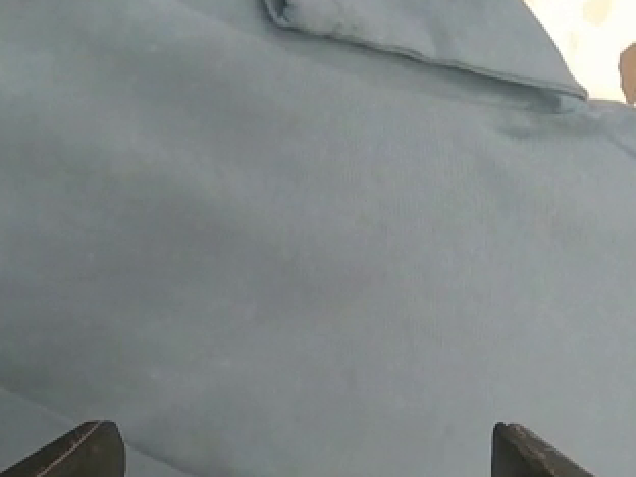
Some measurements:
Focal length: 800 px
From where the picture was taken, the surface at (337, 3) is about 24.1 cm away.
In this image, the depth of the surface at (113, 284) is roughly 21.0 cm.
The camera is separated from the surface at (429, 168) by 26.2 cm.
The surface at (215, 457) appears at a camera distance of 22.3 cm.
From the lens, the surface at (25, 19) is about 20.1 cm away.
